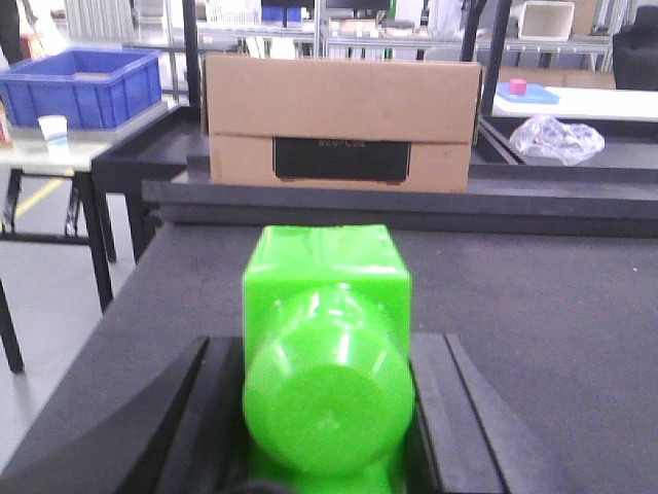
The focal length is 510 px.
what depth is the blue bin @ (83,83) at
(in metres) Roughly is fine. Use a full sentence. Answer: Along the camera's viewing axis, the blue bin @ (83,83) is 1.37 metres out.
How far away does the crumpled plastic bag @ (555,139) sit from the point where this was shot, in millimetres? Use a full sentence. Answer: The crumpled plastic bag @ (555,139) appears at a camera distance of 1601 millimetres.
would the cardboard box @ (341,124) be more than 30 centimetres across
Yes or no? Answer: no
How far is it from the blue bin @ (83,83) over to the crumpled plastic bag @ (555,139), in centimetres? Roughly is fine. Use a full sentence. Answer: The crumpled plastic bag @ (555,139) lies at a distance from the blue bin @ (83,83) of about 139 centimetres.
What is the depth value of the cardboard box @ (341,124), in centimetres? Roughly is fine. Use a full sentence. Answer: The camera sees the cardboard box @ (341,124) at a depth of 86 centimetres.
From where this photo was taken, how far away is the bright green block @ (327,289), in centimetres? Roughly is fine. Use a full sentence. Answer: In camera coordinates, the bright green block @ (327,289) has a depth of 10 centimetres.
